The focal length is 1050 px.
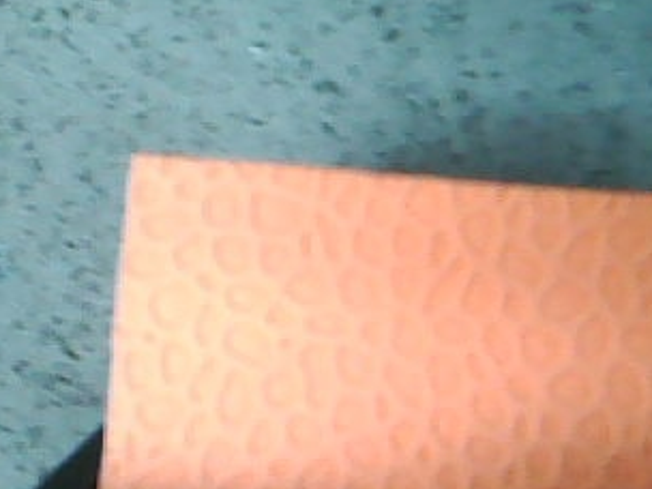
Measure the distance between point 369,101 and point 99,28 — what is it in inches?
2.12

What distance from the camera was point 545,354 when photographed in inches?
3.65

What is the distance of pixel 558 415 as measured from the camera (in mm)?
92

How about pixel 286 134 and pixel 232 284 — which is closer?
pixel 232 284

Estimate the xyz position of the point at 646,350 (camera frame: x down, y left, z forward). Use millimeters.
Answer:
(9, -28, 92)

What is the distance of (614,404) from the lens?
3.61 inches

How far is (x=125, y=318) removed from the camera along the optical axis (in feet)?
0.322

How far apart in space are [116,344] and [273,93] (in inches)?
4.09

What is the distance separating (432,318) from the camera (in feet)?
0.311

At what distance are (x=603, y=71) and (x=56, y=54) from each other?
102mm

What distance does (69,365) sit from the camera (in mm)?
195

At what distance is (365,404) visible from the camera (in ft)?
0.309

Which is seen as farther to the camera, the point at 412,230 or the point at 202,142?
the point at 202,142

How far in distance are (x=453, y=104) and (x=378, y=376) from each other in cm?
10.2

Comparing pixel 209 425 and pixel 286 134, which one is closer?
pixel 209 425

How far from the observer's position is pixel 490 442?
0.092 m

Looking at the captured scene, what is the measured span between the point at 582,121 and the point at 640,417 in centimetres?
10.0

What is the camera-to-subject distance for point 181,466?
0.096 metres

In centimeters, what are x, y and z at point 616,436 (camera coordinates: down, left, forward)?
(1.7, -2.5, 9.1)

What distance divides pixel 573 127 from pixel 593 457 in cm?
10.1

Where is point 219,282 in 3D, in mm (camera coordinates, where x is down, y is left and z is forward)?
(3, 10, 98)
